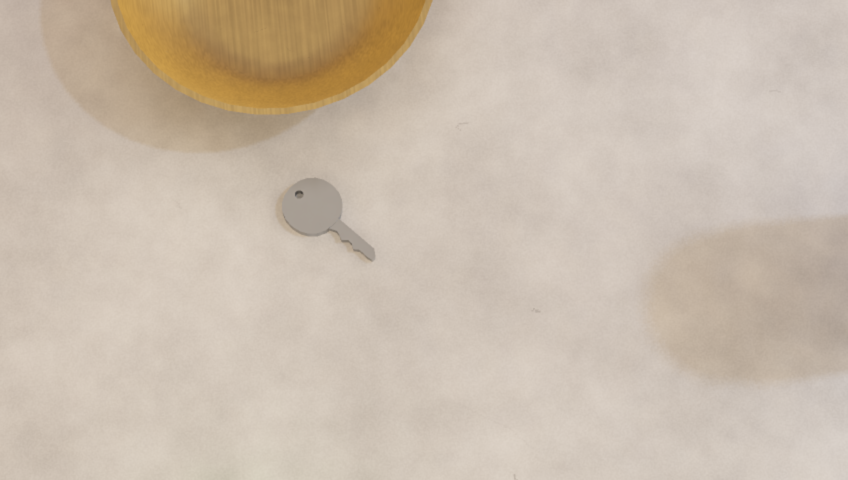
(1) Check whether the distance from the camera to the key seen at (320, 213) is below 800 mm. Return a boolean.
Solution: False
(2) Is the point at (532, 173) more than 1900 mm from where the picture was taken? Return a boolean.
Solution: False
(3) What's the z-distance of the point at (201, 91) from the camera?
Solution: Close to 1049 mm.
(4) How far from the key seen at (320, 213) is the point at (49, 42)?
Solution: It comes to 152 mm.
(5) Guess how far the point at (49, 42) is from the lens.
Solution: Roughly 1090 mm.
